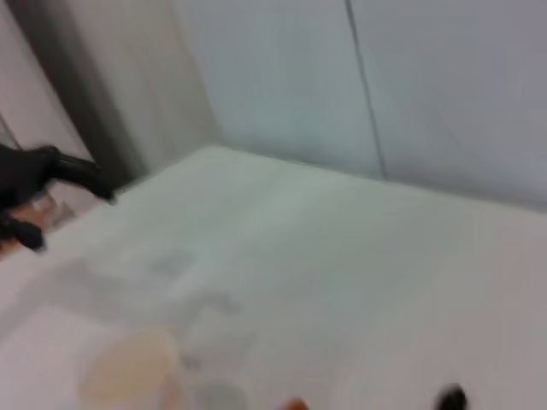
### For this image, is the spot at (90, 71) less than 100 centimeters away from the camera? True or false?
false

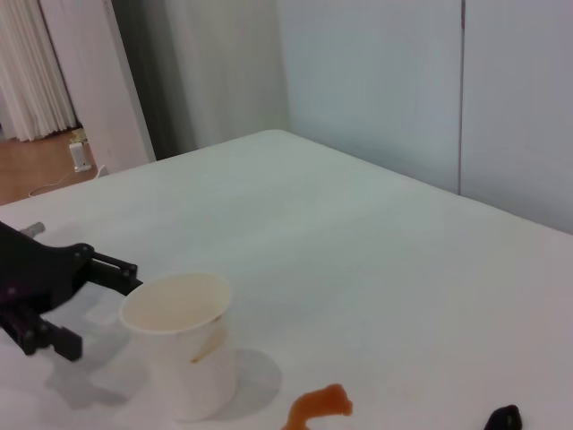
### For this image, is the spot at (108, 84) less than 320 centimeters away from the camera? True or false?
true

